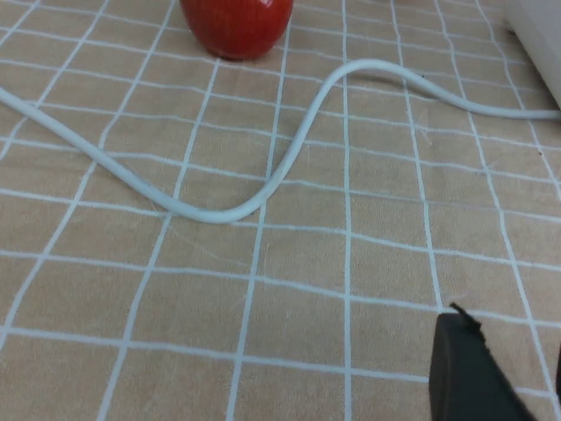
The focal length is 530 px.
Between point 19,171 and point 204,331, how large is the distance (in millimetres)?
129

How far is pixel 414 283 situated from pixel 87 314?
0.16m

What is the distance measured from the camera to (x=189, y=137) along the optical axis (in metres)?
0.32

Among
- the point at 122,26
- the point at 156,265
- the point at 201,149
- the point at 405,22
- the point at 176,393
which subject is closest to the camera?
the point at 176,393

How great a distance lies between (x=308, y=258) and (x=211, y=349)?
0.238 feet

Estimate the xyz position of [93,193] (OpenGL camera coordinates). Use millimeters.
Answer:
(-93, 9, -272)

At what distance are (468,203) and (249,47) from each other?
0.18 metres

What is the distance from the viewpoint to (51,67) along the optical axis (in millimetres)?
344

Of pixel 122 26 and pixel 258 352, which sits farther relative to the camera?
pixel 122 26

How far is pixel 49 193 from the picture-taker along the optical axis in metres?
0.27

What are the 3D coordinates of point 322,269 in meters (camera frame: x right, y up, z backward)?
(0.021, -0.030, -0.266)

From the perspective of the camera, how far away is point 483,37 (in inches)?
20.11

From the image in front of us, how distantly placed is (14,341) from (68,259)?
4.3cm

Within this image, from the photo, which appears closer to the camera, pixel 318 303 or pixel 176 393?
pixel 176 393

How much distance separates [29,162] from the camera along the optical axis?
280mm

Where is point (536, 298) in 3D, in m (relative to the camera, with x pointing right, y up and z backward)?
(0.139, -0.048, -0.279)

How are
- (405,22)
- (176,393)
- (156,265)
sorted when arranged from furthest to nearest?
(405,22) → (156,265) → (176,393)

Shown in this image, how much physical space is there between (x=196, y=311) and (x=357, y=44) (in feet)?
1.00

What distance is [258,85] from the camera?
1.232 ft

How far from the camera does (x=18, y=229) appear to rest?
0.25 m

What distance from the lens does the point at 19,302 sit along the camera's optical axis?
0.22m

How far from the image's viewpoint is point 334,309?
0.25 m

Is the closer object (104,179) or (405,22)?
(104,179)
